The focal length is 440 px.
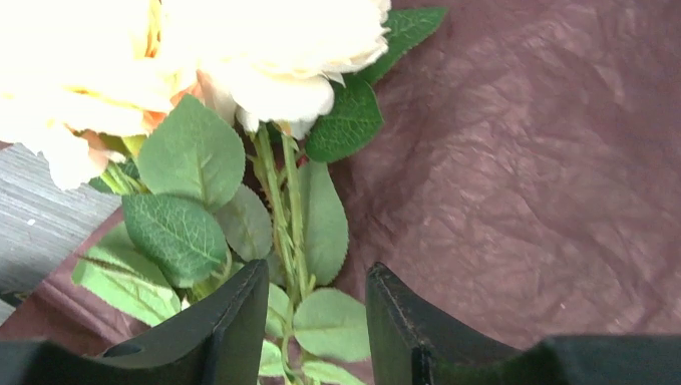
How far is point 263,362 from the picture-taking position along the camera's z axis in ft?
0.584

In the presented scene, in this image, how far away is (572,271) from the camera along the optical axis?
18.9 centimetres

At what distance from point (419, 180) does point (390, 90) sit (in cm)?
3.9

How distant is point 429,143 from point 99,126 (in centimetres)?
12.0

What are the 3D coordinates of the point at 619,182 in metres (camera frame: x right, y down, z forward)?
(0.113, -0.004, 0.181)

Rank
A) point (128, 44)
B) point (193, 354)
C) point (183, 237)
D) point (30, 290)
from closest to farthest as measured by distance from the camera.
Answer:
point (193, 354) → point (128, 44) → point (183, 237) → point (30, 290)

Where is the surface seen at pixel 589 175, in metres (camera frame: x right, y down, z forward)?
(0.101, -0.007, 0.180)

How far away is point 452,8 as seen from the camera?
168mm

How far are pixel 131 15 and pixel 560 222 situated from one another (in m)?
0.174

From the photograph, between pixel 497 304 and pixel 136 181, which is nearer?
pixel 136 181

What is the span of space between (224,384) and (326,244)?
8.9 centimetres

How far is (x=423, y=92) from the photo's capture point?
0.176 meters

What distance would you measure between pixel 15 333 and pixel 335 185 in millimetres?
146

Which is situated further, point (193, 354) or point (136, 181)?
point (136, 181)

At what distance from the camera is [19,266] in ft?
0.661

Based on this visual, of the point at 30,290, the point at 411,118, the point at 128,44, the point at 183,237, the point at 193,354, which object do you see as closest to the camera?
the point at 193,354

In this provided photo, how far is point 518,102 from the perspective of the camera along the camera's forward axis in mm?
175

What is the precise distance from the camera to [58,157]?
0.412 feet

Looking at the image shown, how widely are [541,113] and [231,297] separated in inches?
5.51

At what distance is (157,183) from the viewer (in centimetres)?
14.2

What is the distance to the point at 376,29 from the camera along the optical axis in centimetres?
12.2

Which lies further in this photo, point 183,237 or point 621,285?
point 621,285

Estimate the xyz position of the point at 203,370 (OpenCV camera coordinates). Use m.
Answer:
(-0.021, 0.028, 0.065)
